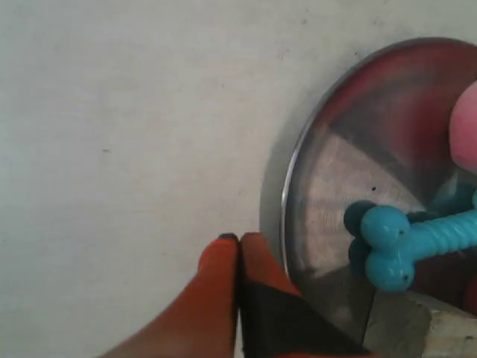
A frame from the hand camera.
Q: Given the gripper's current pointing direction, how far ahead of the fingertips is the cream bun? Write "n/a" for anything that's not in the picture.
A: n/a
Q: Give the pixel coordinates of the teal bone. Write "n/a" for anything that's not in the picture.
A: (x=418, y=242)
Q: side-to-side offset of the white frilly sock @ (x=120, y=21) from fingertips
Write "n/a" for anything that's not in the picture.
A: n/a
